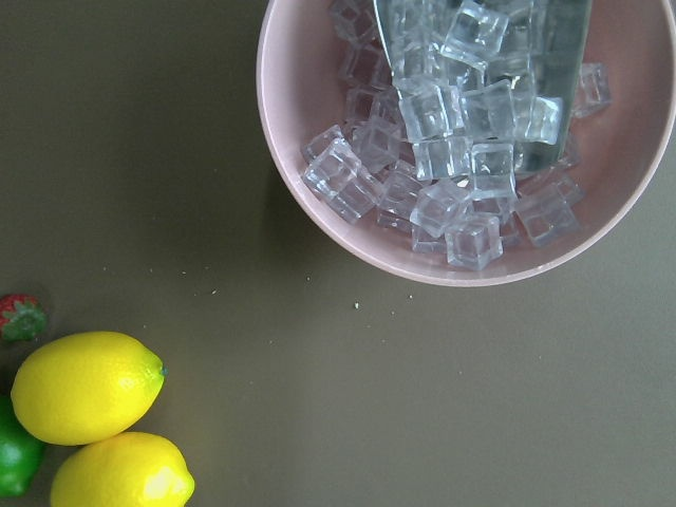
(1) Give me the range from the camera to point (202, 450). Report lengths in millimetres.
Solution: About 346 mm
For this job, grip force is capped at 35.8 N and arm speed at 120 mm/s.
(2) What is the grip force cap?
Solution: 35.8 N
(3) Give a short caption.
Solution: Pink bowl of clear cubes near lemons
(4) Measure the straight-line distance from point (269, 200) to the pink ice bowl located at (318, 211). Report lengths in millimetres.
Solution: About 99 mm
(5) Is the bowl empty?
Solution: no, it holds clear cubes
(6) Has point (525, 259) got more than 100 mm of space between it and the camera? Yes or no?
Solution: Yes
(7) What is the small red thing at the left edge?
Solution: a strawberry
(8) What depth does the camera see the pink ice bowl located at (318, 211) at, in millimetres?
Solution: About 245 mm
